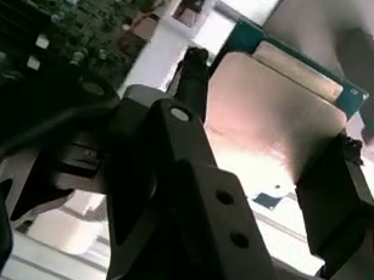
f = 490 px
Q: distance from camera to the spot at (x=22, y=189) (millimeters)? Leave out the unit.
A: 103
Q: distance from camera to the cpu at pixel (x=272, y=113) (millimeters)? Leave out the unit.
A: 142
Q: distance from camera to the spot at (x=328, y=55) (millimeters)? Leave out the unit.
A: 382
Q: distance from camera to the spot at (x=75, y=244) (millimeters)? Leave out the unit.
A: 526
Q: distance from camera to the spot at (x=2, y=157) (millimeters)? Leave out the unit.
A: 83
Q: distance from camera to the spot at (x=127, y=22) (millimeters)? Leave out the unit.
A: 371
